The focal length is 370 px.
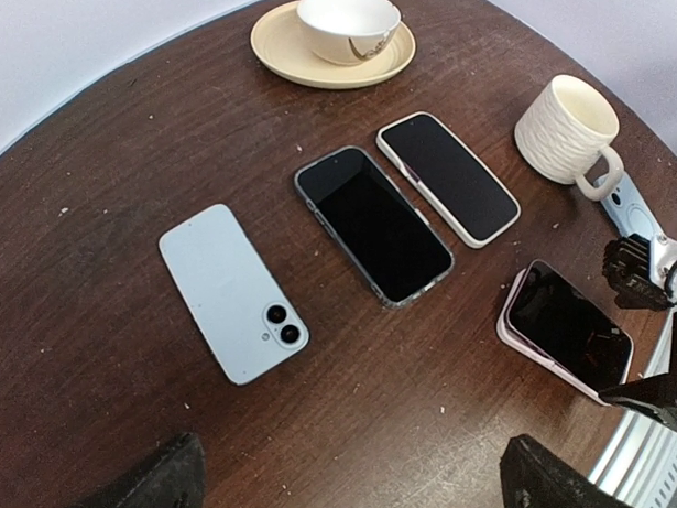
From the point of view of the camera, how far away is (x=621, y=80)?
45.5 cm

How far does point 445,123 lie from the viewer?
15.08 inches

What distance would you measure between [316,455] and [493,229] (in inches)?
9.57

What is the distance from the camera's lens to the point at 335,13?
0.38m

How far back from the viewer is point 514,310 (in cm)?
27.8

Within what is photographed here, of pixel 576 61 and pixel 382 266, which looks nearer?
pixel 382 266

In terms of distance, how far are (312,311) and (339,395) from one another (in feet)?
0.22

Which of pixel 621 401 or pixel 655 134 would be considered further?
pixel 655 134

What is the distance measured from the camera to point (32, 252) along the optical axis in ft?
0.94

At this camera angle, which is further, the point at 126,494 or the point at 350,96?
the point at 350,96

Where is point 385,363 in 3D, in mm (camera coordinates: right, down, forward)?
(36, 83, 274)

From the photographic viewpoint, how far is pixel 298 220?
31.8 centimetres

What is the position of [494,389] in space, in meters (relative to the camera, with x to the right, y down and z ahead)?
(0.127, 0.109, 0.269)

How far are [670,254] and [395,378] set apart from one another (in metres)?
0.22

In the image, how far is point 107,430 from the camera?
23.2 centimetres

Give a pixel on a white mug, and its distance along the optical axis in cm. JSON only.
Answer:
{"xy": [566, 126], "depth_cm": 30.3}

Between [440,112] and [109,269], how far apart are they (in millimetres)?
376

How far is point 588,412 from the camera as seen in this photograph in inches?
10.32
